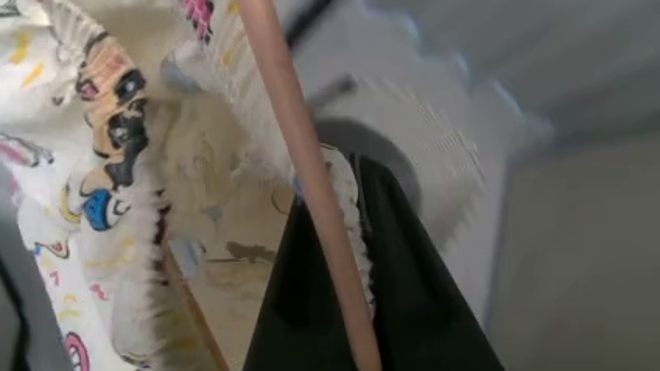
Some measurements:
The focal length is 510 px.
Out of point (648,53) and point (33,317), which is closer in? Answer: point (33,317)
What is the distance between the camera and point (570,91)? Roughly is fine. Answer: 1.5 metres
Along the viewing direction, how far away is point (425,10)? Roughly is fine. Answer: 1.4 metres
